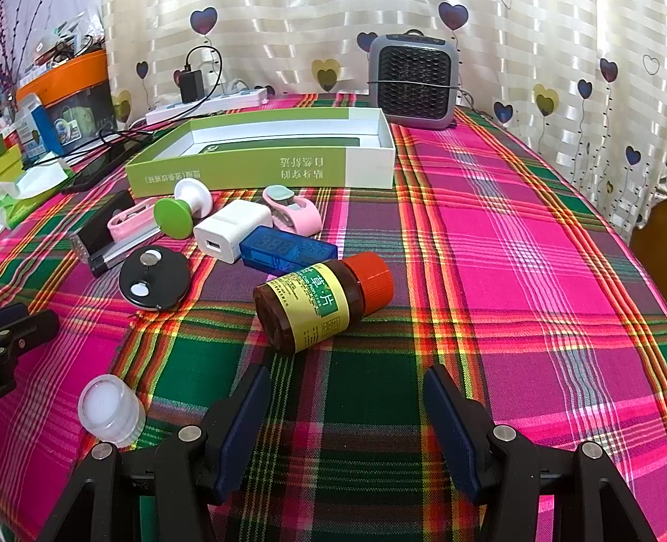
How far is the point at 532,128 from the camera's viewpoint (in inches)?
22.88

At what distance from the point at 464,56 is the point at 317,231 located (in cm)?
59.0

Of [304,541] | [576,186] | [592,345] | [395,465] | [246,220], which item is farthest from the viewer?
[576,186]

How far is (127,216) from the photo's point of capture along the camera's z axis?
0.210 metres

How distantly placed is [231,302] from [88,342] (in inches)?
3.55

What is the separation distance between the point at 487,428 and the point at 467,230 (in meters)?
0.157

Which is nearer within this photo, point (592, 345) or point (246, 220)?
point (592, 345)

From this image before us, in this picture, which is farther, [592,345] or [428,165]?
[428,165]

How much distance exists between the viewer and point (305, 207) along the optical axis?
194mm

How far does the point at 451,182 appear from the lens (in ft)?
0.851

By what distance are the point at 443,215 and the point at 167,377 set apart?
199 mm

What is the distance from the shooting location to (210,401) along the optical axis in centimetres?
11.5

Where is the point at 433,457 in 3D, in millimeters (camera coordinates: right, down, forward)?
(36, 67, 96)

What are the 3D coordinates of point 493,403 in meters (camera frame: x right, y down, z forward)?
(0.065, 0.054, 0.110)

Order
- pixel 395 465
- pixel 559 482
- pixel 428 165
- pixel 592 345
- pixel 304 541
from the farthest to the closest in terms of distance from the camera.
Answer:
pixel 428 165
pixel 592 345
pixel 395 465
pixel 304 541
pixel 559 482

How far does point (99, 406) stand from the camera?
0.092m

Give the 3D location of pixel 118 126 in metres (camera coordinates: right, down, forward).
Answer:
(-0.479, -0.329, 0.538)

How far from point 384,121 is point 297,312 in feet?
0.818

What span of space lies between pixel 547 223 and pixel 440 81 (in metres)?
0.240

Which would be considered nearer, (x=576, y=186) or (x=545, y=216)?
(x=545, y=216)

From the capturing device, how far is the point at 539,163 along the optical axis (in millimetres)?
330

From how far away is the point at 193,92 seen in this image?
1.715 ft

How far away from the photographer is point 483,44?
1.512 ft
